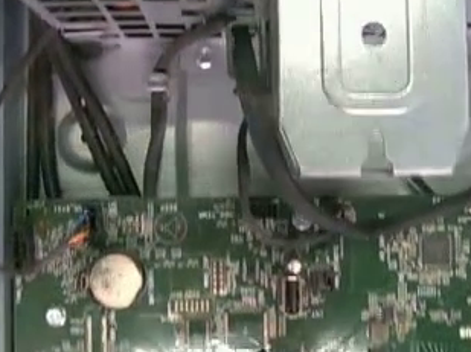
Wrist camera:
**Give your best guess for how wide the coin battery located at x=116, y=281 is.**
approximately 2.2 centimetres

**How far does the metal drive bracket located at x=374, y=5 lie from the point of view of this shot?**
approximately 15.4 centimetres

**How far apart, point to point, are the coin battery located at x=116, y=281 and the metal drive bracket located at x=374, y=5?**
approximately 13.8 centimetres

